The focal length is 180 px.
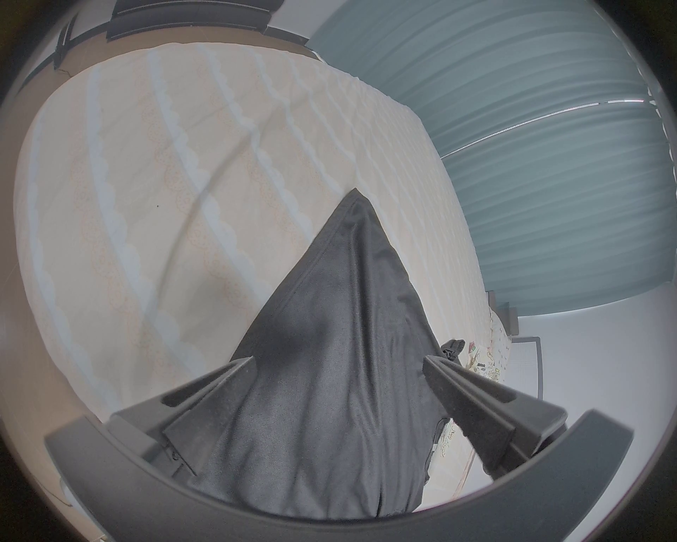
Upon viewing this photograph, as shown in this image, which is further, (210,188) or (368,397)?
(368,397)

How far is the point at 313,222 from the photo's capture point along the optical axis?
196 millimetres

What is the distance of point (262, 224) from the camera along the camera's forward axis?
158 millimetres

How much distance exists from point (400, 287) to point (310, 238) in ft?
0.526

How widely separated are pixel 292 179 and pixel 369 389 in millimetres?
264

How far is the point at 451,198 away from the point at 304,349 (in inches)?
39.06

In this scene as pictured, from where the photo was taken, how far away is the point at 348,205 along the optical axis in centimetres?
23.2

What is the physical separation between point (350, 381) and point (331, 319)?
76mm

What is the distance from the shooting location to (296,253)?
0.177 meters

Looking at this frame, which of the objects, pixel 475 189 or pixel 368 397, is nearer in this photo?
pixel 368 397

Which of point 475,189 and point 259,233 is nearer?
point 259,233

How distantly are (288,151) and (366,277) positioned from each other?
0.181 meters

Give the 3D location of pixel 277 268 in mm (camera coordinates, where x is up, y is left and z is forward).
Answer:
(2, 54, 162)

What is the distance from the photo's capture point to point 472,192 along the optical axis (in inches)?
44.95

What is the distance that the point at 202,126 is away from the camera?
121 millimetres

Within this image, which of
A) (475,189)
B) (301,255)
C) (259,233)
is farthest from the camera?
(475,189)

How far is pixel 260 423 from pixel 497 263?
1897 millimetres

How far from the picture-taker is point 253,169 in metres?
0.157

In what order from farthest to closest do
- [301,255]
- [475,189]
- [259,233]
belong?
[475,189] > [301,255] > [259,233]

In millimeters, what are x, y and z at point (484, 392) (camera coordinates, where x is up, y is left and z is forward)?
(-46, -55, 49)

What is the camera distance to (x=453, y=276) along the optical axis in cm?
53.3

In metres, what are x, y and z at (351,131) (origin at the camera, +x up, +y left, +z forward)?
(0.258, -0.025, 0.288)

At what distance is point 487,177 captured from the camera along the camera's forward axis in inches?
39.86
